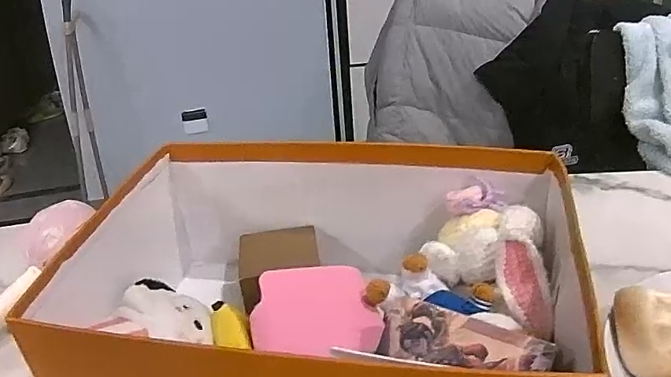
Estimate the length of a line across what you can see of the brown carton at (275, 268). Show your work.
Physical span ≈ 6.0 cm
Edges: (238, 276), (321, 260)
Apparent span = √((321 − 238)² + (276 − 260)²) = 85 px
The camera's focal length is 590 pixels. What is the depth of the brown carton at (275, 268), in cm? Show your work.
Distance = focal length × physical span / apparent span = 590 × 6.0 / 85 = 41.6 cm
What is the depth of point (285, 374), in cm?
24.5
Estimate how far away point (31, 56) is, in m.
2.896
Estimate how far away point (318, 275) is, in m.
0.387
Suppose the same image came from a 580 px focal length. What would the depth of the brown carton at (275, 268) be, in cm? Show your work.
Distance = focal length × physical span / apparent span = 580 × 6.0 / 85 = 40.9 cm
